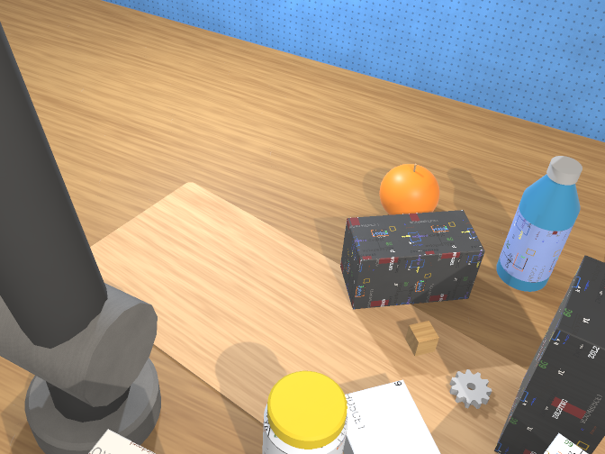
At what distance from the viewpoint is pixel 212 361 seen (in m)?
0.61

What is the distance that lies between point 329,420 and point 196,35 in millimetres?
833

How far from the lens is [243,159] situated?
856mm

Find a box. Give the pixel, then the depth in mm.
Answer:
(587, 360), 450 mm

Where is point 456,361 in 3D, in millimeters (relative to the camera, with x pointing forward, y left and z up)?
(631, -150, -131)

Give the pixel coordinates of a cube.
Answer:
[421, 338]

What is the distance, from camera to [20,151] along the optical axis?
13.22 inches

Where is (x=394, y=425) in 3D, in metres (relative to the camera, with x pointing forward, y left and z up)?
(0.544, -0.078, -0.167)

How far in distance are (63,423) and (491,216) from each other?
21.12 inches

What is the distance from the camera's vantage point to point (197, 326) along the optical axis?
64.4 cm

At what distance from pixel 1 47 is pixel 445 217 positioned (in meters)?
0.48

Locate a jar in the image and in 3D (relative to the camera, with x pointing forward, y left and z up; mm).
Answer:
[305, 415], at (445, -2, -130)

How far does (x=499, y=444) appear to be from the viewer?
0.55 metres

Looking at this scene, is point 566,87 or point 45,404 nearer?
point 45,404

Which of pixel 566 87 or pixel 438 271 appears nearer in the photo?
pixel 438 271

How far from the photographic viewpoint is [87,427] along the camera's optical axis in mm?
521

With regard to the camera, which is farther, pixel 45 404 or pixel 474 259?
pixel 474 259

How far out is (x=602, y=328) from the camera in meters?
0.45

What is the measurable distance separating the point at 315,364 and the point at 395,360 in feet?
0.26

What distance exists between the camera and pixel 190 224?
753mm

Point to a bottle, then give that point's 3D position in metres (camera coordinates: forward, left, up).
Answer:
(541, 227), at (0.649, -0.240, 0.000)
